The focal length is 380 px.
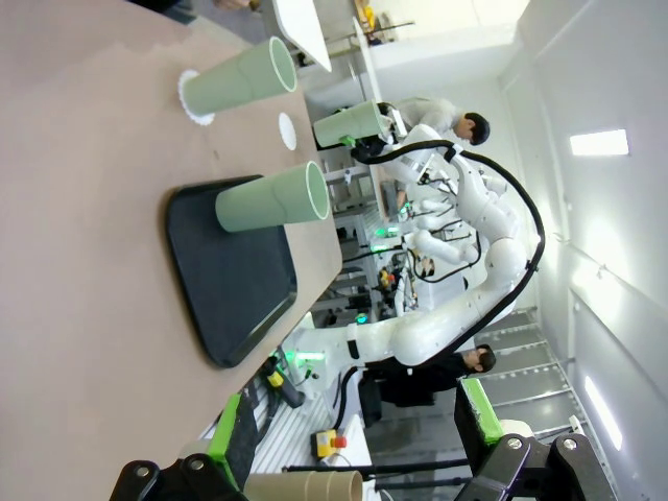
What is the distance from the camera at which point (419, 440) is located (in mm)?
3738

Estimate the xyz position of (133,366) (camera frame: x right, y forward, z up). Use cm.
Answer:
(-21.5, 35.8, -11.9)

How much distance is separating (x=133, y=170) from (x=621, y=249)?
3410 mm

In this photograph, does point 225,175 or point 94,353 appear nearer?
point 94,353

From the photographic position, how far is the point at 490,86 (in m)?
4.43

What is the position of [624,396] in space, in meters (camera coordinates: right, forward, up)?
(2.593, 2.505, -1.244)

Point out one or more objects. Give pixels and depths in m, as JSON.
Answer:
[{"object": "coaster", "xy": [184, 98], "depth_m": 0.515}]

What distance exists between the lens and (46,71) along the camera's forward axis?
0.908 ft

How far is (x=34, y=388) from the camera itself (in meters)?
0.24

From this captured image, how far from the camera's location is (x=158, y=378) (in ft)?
1.28

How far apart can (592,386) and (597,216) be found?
1747 millimetres

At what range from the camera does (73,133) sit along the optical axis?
0.32 metres

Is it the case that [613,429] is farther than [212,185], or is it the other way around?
[613,429]

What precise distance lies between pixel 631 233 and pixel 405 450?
3063mm

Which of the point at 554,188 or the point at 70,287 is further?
the point at 554,188

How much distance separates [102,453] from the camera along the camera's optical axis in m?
0.29

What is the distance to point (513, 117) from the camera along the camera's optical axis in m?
4.48

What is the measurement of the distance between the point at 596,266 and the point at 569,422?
4.996ft
